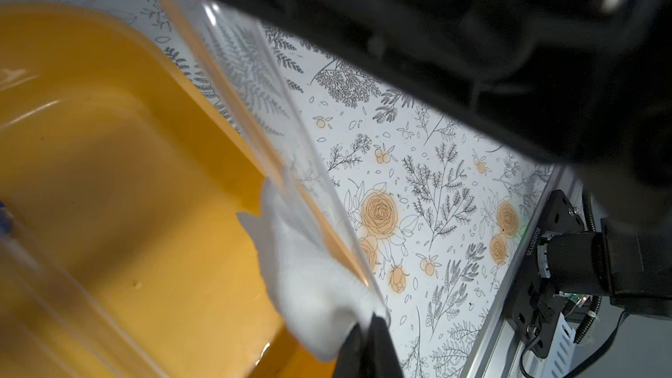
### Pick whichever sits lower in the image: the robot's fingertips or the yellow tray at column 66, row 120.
The robot's fingertips

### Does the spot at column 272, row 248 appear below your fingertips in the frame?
No

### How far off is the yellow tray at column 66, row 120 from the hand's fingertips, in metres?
Around 0.207 m

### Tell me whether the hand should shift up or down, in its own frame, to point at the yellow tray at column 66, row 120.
Up

